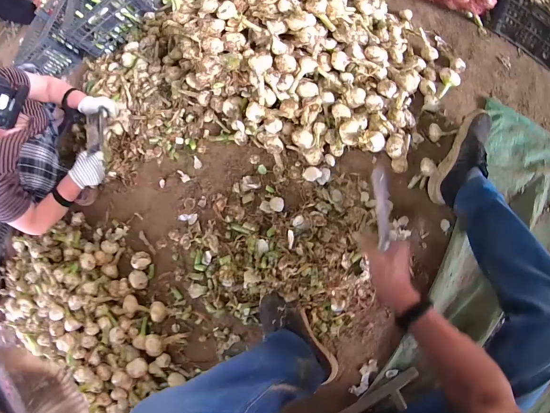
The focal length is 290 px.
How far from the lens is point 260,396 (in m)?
0.377

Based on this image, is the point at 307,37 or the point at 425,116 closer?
the point at 307,37

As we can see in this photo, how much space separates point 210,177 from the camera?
0.768 m

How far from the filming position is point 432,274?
0.616m

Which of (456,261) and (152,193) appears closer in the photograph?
(456,261)

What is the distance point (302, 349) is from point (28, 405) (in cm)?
49.1

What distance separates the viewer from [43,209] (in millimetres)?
636

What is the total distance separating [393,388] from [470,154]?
1.867 feet

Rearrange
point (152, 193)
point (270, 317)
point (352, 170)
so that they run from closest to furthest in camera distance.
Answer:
point (270, 317)
point (352, 170)
point (152, 193)

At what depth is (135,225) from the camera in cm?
81.1

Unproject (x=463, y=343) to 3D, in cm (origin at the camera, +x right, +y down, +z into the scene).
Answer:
(26.1, 17.3, 29.9)

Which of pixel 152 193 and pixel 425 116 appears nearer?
pixel 425 116

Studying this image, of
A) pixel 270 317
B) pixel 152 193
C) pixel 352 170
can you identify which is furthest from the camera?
pixel 152 193

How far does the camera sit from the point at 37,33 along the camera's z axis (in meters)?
0.894

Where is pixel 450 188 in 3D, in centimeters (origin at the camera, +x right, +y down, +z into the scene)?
(41.5, -4.6, 59.5)

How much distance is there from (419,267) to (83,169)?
90.7 cm

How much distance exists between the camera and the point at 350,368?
2.017 feet

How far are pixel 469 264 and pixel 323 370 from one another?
17.03 inches

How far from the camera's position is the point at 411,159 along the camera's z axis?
66.4 cm

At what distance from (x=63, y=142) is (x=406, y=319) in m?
1.322

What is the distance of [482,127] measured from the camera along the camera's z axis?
54.5 centimetres

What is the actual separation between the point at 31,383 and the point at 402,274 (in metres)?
0.514

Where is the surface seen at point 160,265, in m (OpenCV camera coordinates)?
(-0.319, 0.165, 0.764)
